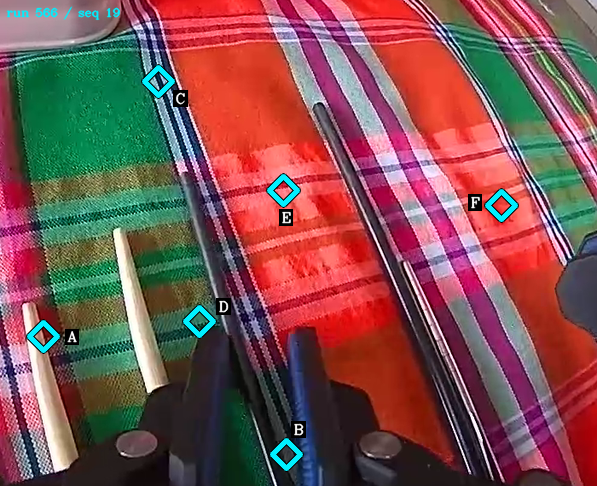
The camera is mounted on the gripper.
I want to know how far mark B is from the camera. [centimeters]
12.4 cm
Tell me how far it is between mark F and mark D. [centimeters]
12.7 cm
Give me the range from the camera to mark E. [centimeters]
15.9 cm
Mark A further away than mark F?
No
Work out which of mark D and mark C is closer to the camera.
Mark D
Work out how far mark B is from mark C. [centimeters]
12.0 cm
